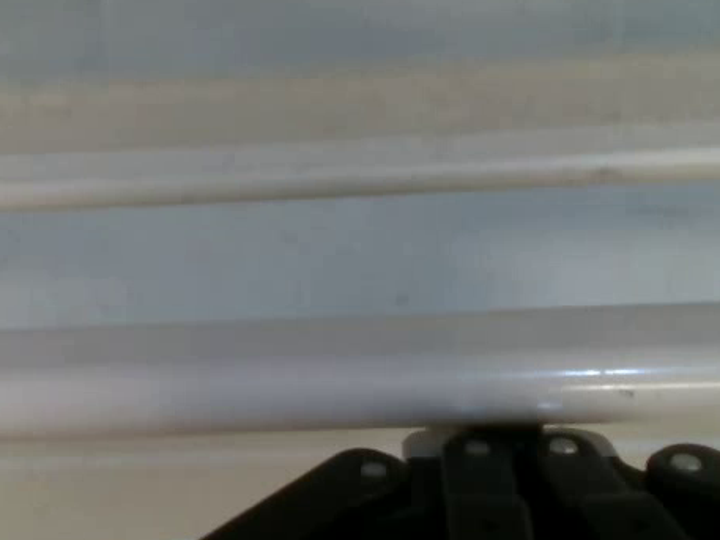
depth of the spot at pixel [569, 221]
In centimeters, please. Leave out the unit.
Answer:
31.7
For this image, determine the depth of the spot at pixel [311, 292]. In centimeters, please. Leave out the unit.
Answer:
31.2
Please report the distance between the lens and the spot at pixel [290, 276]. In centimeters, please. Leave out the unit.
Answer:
31.4
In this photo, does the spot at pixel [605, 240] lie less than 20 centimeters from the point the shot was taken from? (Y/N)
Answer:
N
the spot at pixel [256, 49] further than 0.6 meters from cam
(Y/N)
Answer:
N
